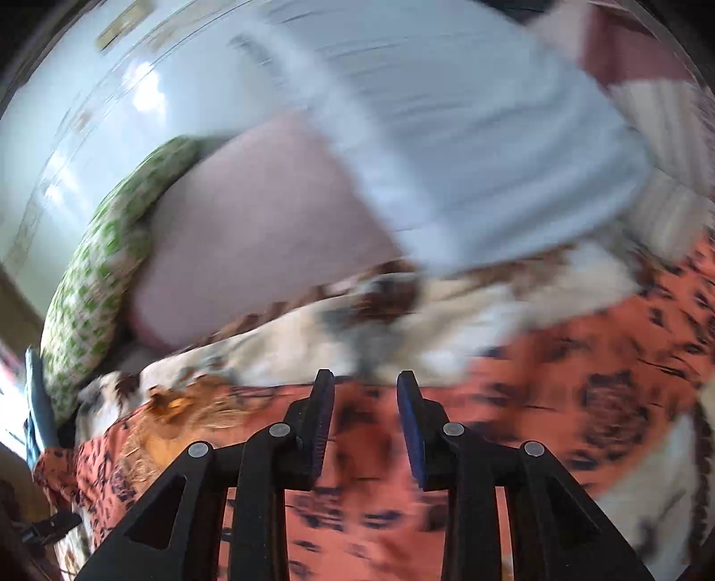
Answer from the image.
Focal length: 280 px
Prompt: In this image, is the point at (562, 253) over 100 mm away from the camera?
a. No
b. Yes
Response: b

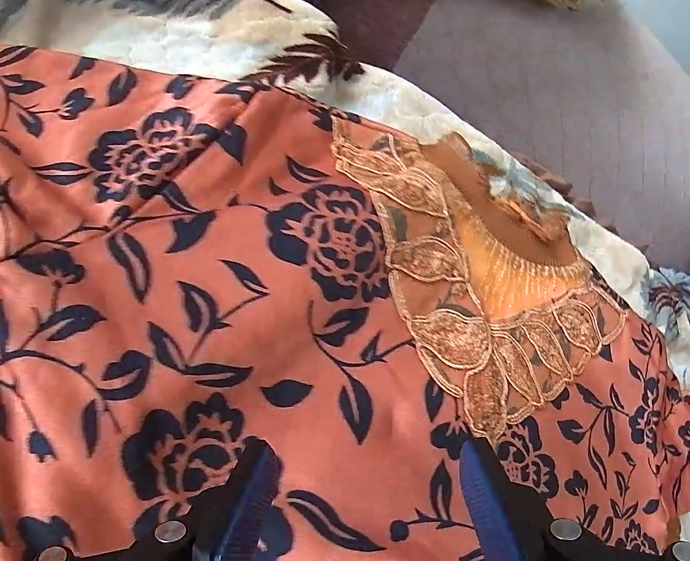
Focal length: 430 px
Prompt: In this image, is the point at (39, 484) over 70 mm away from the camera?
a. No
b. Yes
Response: b

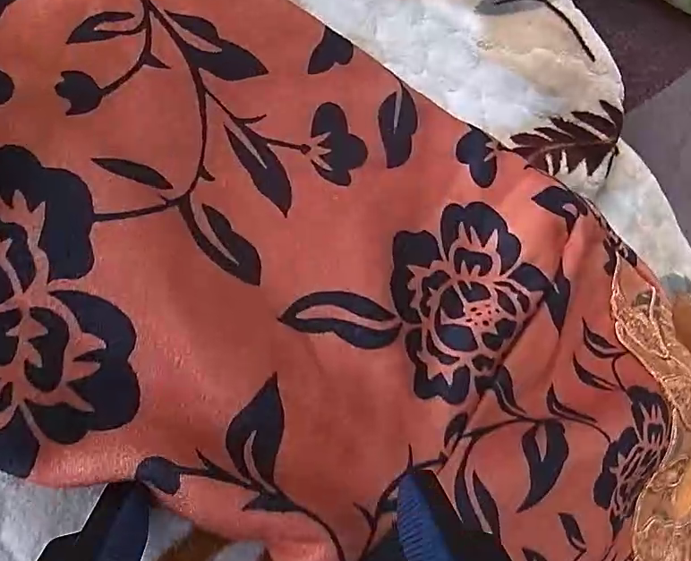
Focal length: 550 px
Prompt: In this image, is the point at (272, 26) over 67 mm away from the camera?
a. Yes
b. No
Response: a

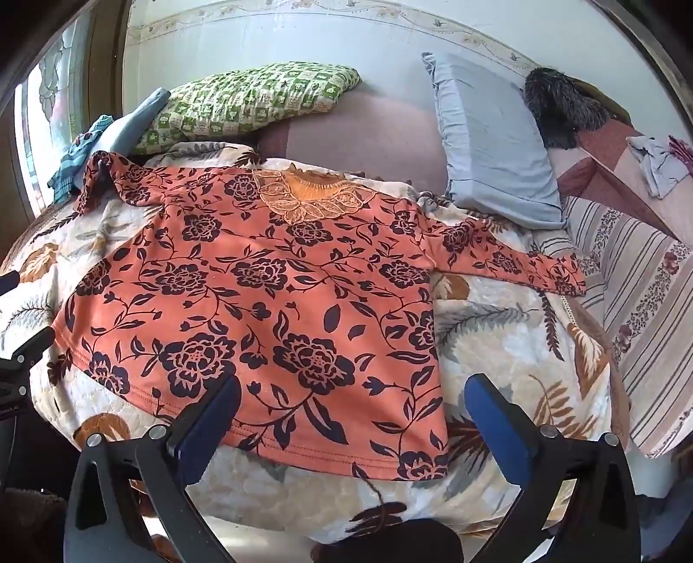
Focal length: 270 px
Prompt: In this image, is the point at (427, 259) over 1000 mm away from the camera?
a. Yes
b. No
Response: b

